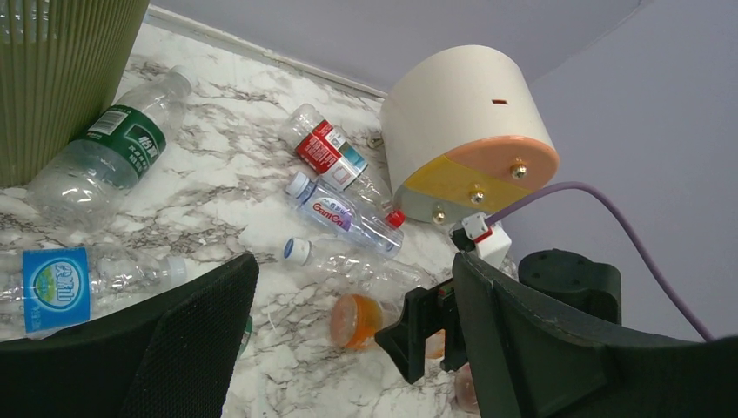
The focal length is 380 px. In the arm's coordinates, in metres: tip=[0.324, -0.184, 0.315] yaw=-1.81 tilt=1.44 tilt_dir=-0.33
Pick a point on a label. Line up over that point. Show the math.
Label: pixel (55, 267)
Where the gripper would land: (177, 363)
Error right in the picture ≈ -0.114 m
Error up in the picture ≈ 0.053 m
Picture right, in the arm's axes = (cos(yaw), sin(yaw)) = (cos(-1.81), sin(-1.81)) = (-0.237, -0.972)
Picture up, in the arm's axes = (-sin(yaw), cos(yaw)) = (0.972, -0.237)
Move = error right × picture right + error up × picture up = -0.114 × (-0.237, -0.972) + 0.053 × (0.972, -0.237) = (0.079, 0.098) m
Goal = tip + move = (0.324, -0.184) + (0.079, 0.098) = (0.403, -0.086) m
Length of the move = √(0.079² + 0.098²) = 0.126 m
Lined up before moving (within 0.02 m)? 0.126 ≥ 0.02, so no
